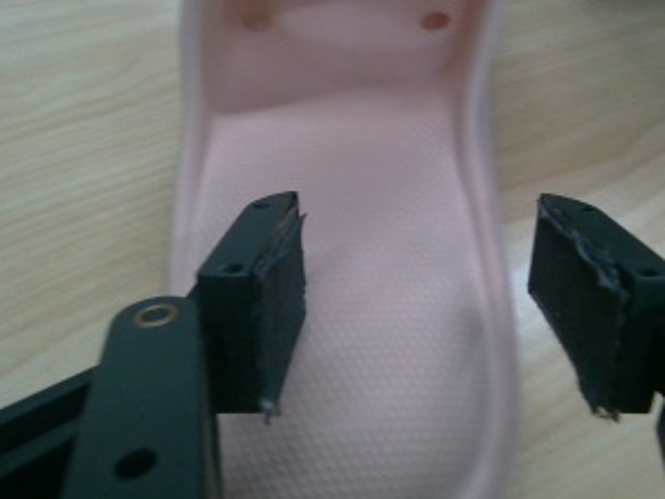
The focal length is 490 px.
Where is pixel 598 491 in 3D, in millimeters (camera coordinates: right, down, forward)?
(70, 64, 122)

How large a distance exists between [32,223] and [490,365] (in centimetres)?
14.5

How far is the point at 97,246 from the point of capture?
160 millimetres

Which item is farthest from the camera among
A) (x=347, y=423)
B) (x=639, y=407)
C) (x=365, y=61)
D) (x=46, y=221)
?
(x=365, y=61)

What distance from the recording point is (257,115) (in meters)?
0.179

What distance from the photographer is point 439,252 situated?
5.77 inches

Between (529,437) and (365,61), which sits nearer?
(529,437)

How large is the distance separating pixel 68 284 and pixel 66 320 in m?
0.011

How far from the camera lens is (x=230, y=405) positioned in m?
0.084

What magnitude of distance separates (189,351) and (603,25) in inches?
8.83

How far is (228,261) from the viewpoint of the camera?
0.082m

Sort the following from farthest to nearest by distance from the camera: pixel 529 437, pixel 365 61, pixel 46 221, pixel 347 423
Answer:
pixel 365 61 → pixel 46 221 → pixel 529 437 → pixel 347 423

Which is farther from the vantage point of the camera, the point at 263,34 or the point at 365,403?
the point at 263,34

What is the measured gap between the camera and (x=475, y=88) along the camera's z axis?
180 mm

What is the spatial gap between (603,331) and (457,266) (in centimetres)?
6.7

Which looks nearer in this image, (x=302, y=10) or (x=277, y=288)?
(x=277, y=288)

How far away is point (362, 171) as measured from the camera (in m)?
0.164

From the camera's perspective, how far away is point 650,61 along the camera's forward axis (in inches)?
7.57

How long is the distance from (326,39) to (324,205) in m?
0.076

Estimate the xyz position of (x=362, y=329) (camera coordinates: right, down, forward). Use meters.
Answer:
(0.007, 0.018, 0.114)

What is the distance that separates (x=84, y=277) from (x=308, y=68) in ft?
0.347

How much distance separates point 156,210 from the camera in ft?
0.543

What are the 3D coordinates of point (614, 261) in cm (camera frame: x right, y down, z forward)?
(4.6, 0.2, 7.6)
